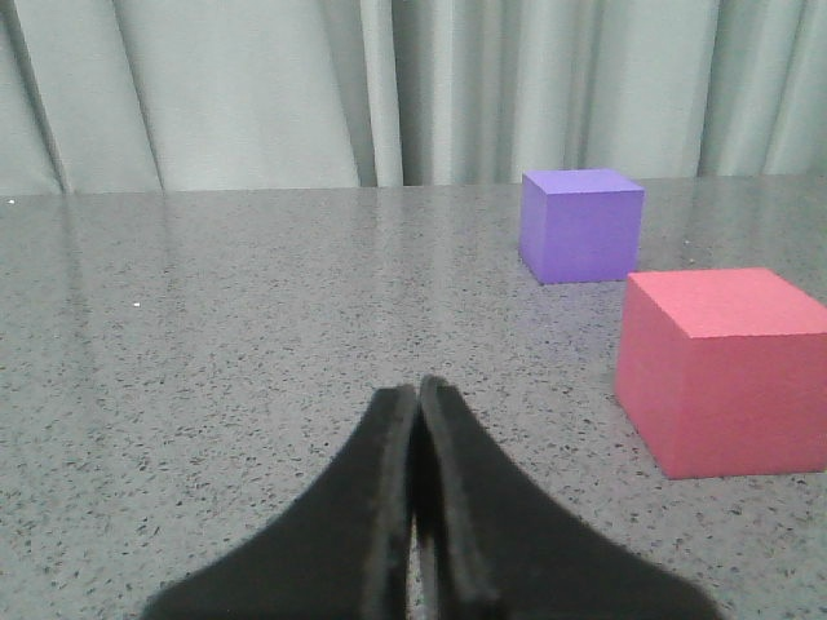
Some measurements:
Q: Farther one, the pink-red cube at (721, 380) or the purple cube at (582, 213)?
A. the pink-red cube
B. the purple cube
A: B.
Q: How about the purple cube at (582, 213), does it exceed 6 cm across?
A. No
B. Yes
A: B.
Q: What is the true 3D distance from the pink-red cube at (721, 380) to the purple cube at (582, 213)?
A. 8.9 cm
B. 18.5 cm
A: B.
